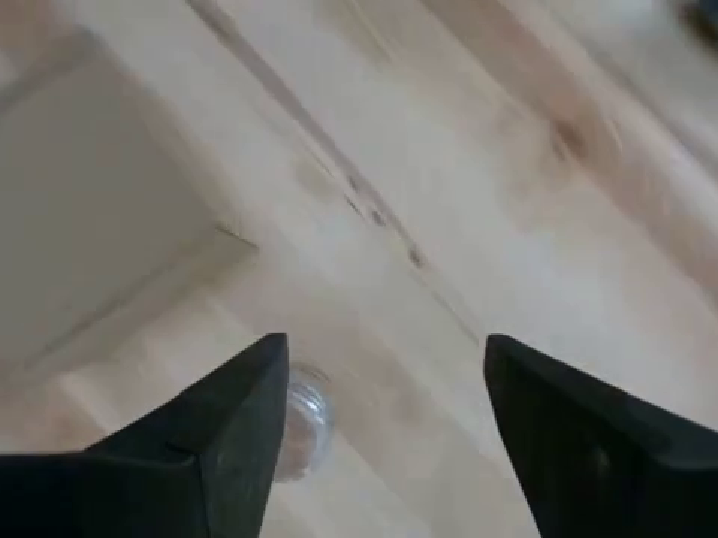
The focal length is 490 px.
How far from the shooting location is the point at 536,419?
83mm

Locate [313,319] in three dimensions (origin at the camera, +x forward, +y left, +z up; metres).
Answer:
(0.245, 0.023, -0.025)

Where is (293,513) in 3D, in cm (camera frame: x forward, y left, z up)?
(24.2, 3.3, -12.3)

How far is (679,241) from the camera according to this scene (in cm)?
24.7

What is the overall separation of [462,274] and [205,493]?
0.662 feet

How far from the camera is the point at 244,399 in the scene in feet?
0.24

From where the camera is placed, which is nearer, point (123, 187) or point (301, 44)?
point (123, 187)

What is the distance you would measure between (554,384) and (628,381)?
0.20 m

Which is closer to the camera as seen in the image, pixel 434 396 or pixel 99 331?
pixel 99 331

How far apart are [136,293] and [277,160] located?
0.320ft

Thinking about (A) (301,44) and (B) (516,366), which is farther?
(A) (301,44)

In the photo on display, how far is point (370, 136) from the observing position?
24.8 cm

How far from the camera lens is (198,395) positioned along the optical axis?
0.07 meters

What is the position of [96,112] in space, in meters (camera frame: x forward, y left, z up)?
(0.197, 0.109, 0.065)

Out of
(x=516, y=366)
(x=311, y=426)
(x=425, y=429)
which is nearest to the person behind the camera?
(x=516, y=366)

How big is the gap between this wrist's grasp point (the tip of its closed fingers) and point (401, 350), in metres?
0.14

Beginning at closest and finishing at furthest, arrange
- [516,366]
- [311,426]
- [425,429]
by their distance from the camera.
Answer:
[516,366] → [311,426] → [425,429]

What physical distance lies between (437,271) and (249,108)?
0.419ft

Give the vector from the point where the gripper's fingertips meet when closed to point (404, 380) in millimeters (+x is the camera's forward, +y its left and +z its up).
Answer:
(135, -16, -37)

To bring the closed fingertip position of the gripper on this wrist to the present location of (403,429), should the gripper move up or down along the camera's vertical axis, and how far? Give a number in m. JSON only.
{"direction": "down", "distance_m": 0.062}

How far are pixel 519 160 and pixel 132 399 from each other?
232mm

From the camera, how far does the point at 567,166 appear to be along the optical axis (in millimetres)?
248

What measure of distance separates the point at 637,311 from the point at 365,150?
159 mm

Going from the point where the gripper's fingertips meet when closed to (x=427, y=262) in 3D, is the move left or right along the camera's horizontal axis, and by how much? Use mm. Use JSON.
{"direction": "right", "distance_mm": 27}

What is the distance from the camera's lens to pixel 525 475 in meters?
0.09

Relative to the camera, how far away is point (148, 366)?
0.24 meters

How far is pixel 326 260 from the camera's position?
0.25m
